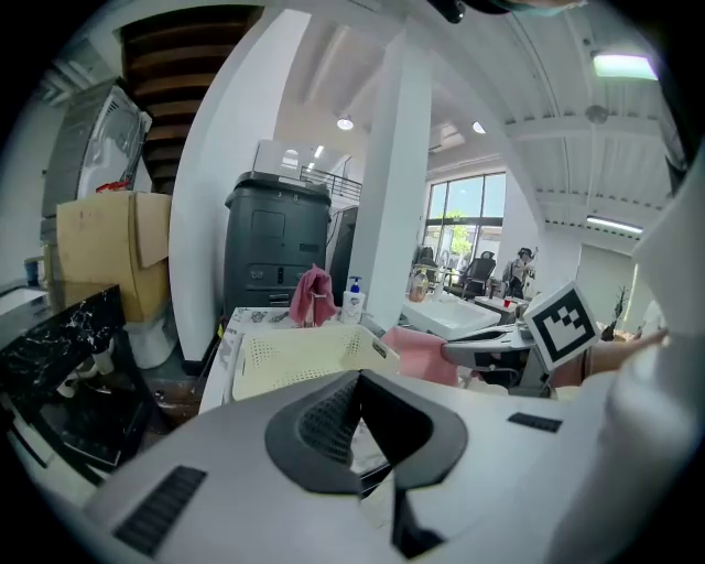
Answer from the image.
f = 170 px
Tell me which of the point at (332, 234) and the point at (479, 227) sits nearer to the lens. -> point at (332, 234)
Is the point at (476, 300) nearer to the camera than the point at (401, 258), or the other way round? -> point at (401, 258)
Estimate depth: the point at (440, 167). (Unit: m) No need to be exact. -> 4.8
Is the point at (239, 205) located more distant from the camera compared to the point at (483, 303)? True or false? -> False.
I want to know how far the point at (332, 234) is from the point at (476, 300). (Unit: m) No need to be exact. -> 1.6
Determine the distance from the point at (440, 167) to the point at (479, 227). (Unit: m) No need to be exact. -> 2.5
